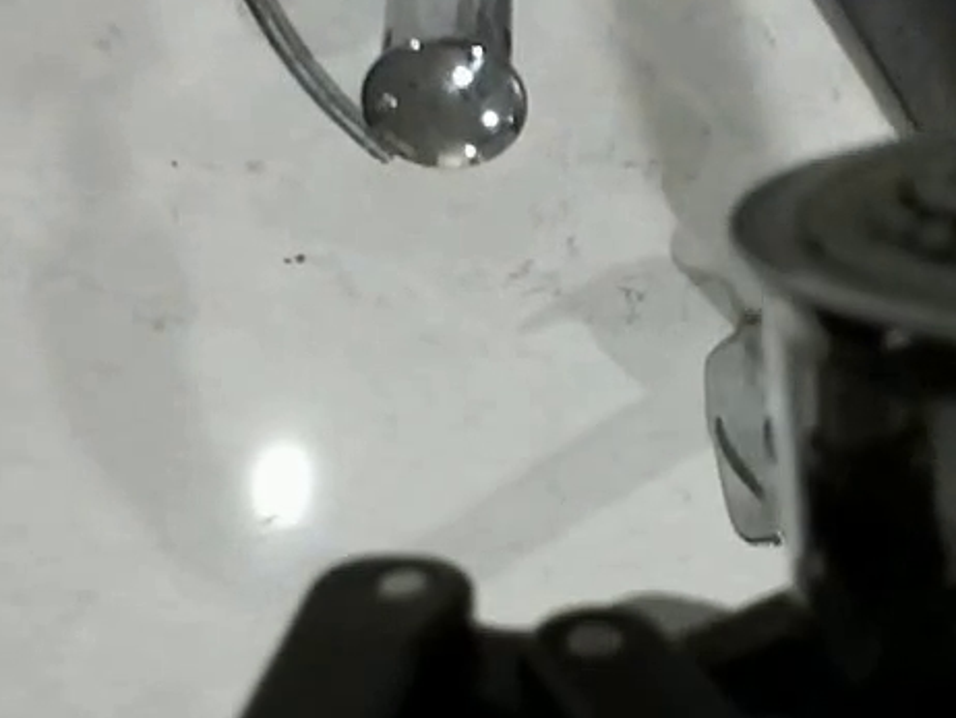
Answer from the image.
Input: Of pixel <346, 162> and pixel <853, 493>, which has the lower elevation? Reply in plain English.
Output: Pixel <346, 162> is lower.
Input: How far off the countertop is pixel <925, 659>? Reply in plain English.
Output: Its height is 12 in.
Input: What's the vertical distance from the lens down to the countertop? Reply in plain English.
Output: It's 14 in up.
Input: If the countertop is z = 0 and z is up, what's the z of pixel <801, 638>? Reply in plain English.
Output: Its height is 11 in.
